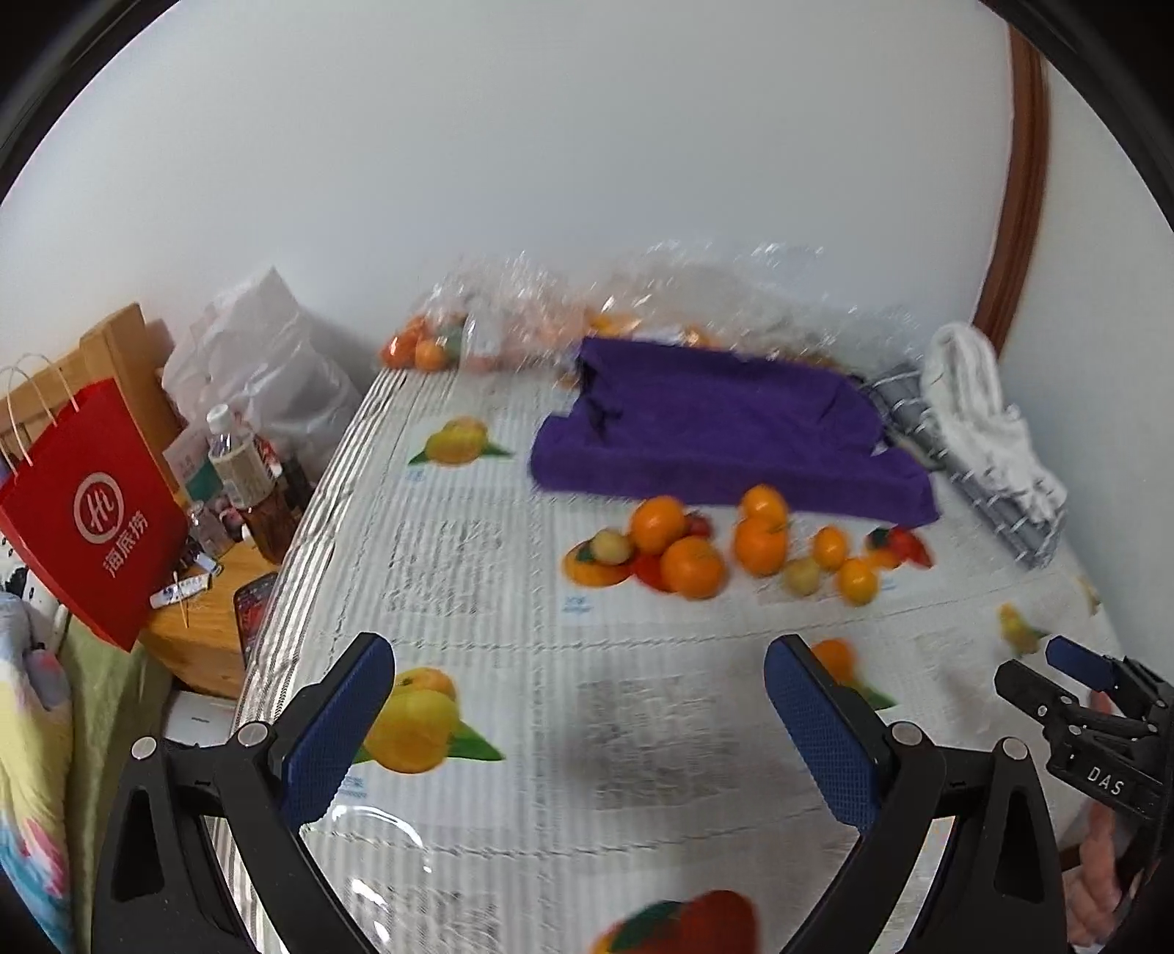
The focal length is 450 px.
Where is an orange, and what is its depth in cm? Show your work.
Position in the image: (760, 541)
Edge pixels: (760, 516), (760, 576)
Span in the image = 576 - 516 = 60 px
True span ≈ 4.0 cm
Depth = focal length · true span / span in the image = 450 · 4.0 / 60 = 30.0 cm
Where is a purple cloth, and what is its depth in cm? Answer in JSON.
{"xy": [698, 425], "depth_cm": 41.2}
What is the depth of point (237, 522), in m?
0.49
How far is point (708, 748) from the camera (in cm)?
20.8
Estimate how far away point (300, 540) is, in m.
0.29
